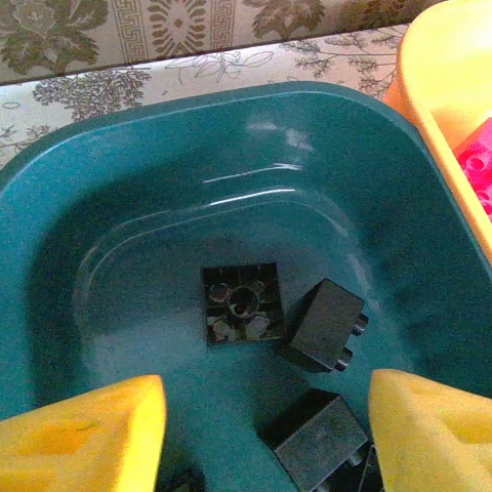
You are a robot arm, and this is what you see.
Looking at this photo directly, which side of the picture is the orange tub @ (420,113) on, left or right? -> right
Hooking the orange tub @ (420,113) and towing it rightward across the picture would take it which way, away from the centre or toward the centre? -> away from the centre
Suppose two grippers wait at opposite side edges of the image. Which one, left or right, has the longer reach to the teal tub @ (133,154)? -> right
